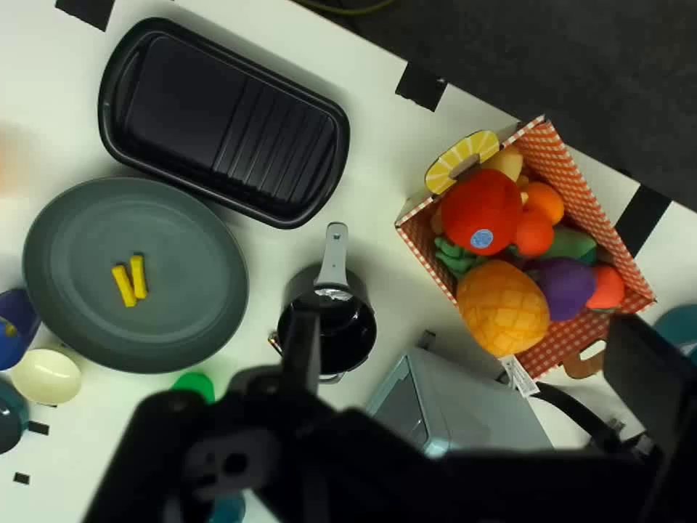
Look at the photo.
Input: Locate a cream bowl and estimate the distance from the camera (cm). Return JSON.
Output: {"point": [46, 376], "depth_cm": 67.3}
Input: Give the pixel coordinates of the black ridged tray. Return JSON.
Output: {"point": [223, 123]}
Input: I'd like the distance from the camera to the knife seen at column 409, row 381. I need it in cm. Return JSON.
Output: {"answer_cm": null}
